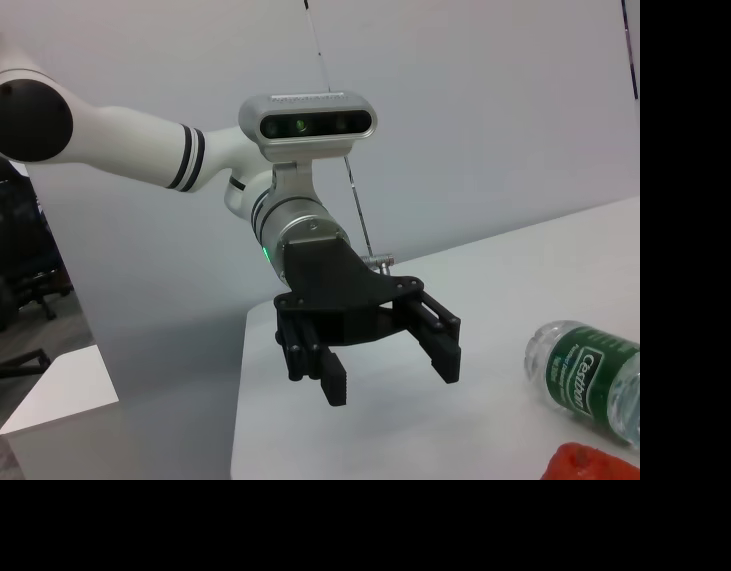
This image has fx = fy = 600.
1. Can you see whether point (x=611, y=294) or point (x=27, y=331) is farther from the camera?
point (x=27, y=331)
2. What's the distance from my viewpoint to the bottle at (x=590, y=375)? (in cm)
38.9
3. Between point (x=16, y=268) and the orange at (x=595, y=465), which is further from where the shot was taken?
point (x=16, y=268)
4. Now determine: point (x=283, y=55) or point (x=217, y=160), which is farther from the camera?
point (x=283, y=55)
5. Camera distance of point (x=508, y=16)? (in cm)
80.6
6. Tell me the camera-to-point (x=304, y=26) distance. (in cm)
79.1
